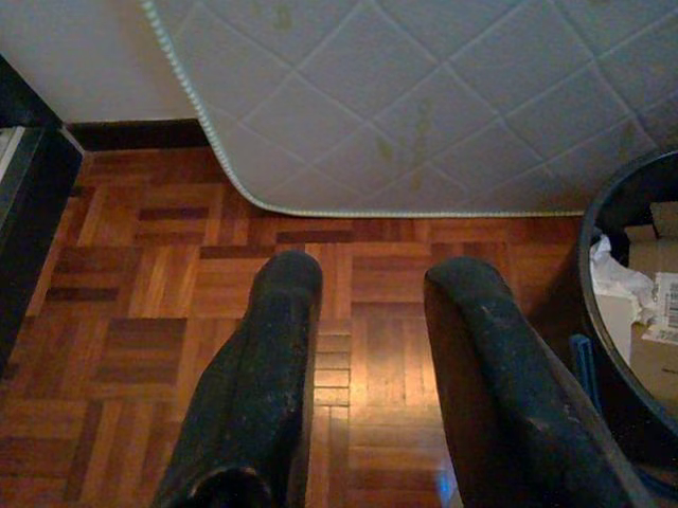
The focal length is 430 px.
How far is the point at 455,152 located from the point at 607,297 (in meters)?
0.245

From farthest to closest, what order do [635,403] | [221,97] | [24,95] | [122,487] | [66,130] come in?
1. [66,130]
2. [24,95]
3. [122,487]
4. [221,97]
5. [635,403]

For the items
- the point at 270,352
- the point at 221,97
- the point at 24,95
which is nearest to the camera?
the point at 270,352

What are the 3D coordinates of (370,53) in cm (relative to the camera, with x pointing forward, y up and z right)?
(42.3, 19.7, 2.8)

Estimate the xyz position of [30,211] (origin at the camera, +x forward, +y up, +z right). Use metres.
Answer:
(0.685, 0.066, -0.501)

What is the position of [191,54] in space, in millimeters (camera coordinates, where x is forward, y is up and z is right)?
(429, 199, -151)

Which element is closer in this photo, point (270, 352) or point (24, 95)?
point (270, 352)

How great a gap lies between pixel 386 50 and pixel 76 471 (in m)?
0.643

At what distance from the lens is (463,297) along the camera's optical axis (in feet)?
0.247

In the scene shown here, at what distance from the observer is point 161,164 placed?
77.3 cm

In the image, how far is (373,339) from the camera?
2.001 feet

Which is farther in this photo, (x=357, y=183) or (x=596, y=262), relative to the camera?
(x=357, y=183)

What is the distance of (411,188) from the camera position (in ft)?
2.034

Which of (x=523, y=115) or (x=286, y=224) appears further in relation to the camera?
(x=286, y=224)

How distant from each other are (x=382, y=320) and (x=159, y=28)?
1.457 feet

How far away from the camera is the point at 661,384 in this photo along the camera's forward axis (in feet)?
1.342

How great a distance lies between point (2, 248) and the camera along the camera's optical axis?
2.093ft

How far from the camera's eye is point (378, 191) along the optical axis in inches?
24.64

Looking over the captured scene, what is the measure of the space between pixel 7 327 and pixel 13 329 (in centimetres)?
1.0

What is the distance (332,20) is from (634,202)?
347mm

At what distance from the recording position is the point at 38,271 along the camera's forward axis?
0.696m

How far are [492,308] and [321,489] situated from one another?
545 millimetres

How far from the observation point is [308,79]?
1.486 feet
